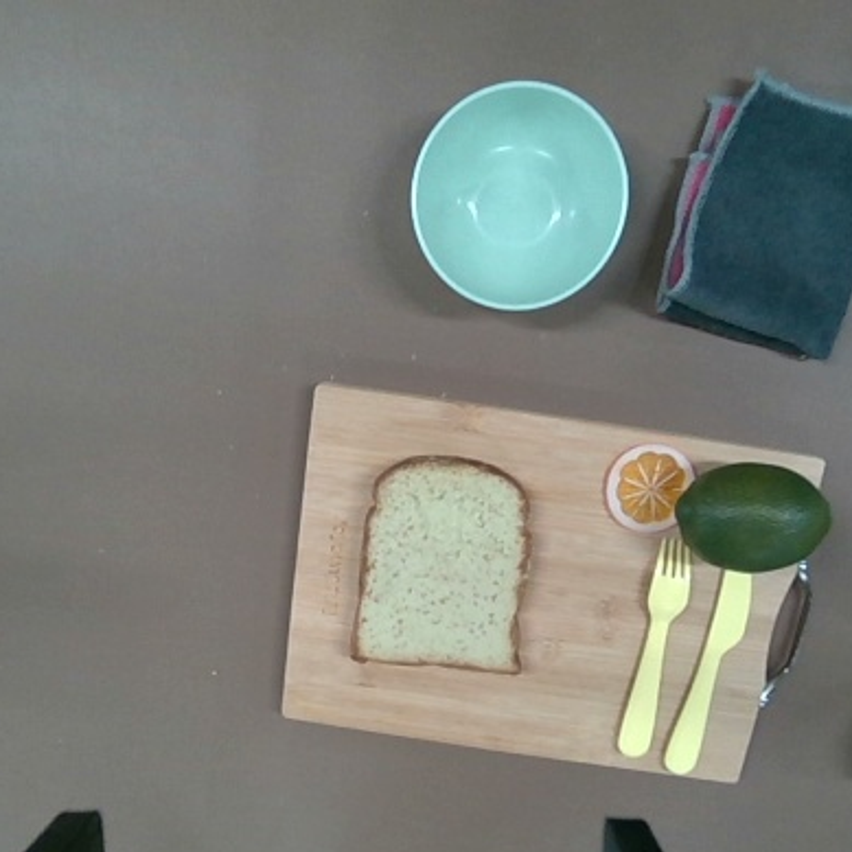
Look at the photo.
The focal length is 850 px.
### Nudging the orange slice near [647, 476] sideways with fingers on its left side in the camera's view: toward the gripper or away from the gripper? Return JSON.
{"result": "away from the gripper"}

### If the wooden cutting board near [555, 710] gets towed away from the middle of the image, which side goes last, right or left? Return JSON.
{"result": "left"}

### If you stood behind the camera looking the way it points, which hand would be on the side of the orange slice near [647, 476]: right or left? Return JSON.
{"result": "right"}

